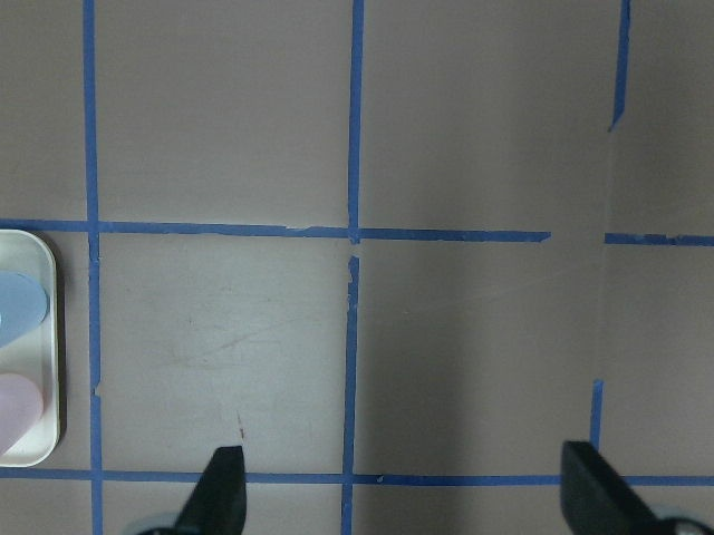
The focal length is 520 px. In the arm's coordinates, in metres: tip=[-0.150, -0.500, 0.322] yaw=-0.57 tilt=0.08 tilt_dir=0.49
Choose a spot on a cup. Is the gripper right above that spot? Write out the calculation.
Cup: at (23, 298)
Where the gripper would land: (363, 314)
Error right in the image ~ -0.292 m
Error up in the image ~ 0.027 m
Image right, in the arm's axes = (cos(yaw), sin(yaw)) = (cos(-0.57), sin(-0.57)) = (0.842, -0.540)
Image up, in the arm's axes = (-sin(yaw), cos(yaw)) = (0.540, 0.842)
Move = error right * image right + error up * image up = -0.292 * (0.842, -0.540) + 0.027 * (0.540, 0.842) = (-0.231, 0.180) m
Goal = tip + move = (-0.150, -0.500) + (-0.231, 0.180) = (-0.381, -0.320) m
Length of the move = sqrt((-0.231)**2 + 0.180**2) = 0.293 m
Lined up (within 0.02 m)? 0.293 >= 0.02, so no
